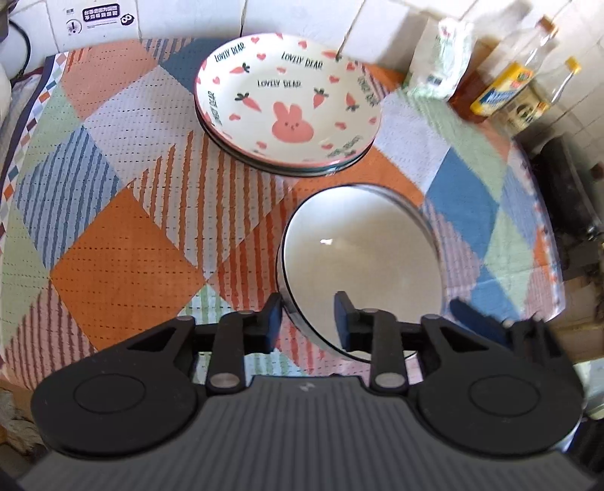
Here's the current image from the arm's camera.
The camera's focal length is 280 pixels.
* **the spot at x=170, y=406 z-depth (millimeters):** 49
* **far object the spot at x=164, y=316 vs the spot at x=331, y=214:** spot at x=164, y=316
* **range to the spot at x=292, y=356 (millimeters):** 229
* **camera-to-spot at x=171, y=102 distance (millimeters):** 270
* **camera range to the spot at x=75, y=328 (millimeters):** 180
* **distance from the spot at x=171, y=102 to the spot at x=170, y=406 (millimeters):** 316
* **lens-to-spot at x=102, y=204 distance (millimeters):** 219
